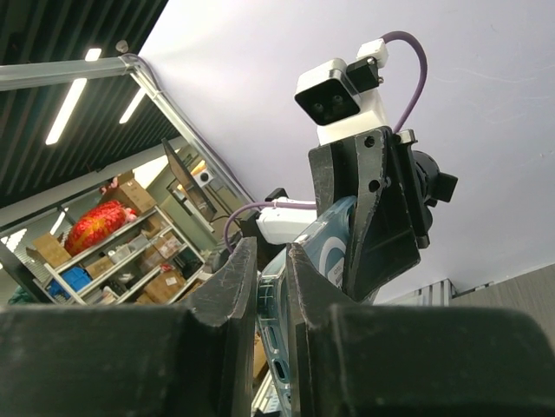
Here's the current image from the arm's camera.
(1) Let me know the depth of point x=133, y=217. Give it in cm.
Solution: 393.3
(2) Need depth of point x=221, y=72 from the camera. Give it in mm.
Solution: 796
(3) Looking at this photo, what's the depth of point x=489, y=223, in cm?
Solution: 71.1
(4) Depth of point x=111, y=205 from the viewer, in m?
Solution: 3.840
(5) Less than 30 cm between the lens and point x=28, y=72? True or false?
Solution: False
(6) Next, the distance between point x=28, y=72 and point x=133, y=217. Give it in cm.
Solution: 354.6
